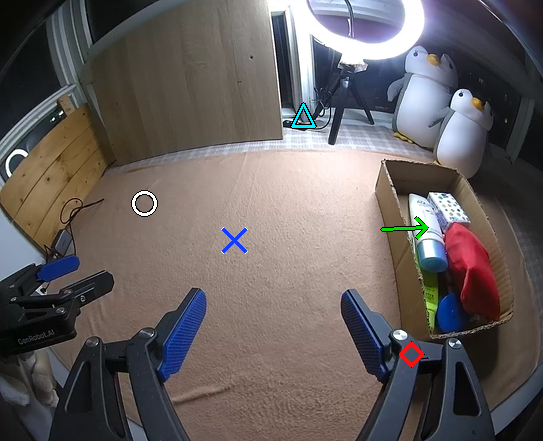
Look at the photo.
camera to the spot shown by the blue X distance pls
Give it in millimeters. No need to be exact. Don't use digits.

two hundred ninety-nine millimetres

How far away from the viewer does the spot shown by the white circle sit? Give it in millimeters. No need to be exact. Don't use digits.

three hundred eighty-six millimetres

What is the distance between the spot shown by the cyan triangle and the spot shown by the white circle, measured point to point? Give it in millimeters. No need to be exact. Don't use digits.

four hundred fifty millimetres

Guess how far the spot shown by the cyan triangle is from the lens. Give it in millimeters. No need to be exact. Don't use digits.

four hundred eighty-nine millimetres

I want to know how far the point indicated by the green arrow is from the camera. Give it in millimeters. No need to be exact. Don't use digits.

two hundred nineteen millimetres

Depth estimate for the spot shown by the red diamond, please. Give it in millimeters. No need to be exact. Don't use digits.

fifty-five millimetres

